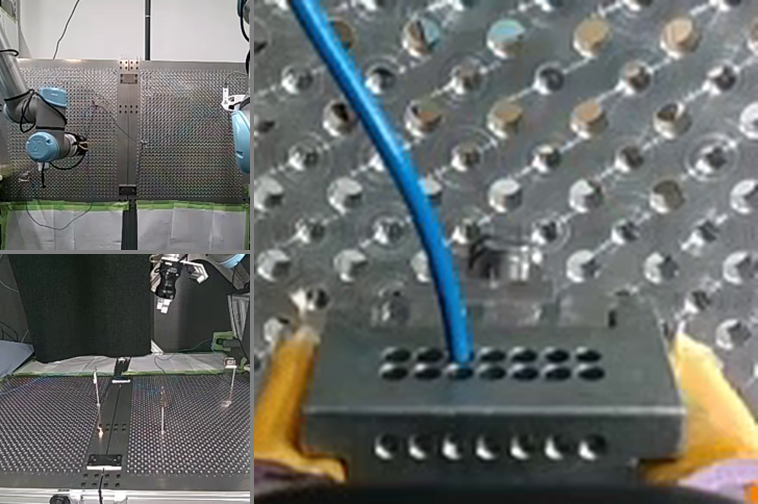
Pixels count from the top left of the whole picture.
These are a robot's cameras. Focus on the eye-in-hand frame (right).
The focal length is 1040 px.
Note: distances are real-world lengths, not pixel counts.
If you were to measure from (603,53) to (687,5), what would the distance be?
0.071 feet

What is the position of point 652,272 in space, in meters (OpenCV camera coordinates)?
(0.038, 0.005, 0.275)

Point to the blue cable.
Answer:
(332, 40)

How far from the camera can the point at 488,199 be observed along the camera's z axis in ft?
0.861

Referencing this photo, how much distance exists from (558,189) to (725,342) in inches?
2.57

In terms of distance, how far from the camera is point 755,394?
29.0 centimetres

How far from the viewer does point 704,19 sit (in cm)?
24.2

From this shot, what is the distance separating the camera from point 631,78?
9.85 inches

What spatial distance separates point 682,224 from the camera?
0.871 feet

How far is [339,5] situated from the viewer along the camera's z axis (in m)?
0.239

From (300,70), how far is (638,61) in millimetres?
80

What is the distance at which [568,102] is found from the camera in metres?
0.250

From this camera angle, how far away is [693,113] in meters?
0.252

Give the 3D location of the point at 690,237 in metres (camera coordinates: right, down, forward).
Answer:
(0.047, -0.004, 0.268)
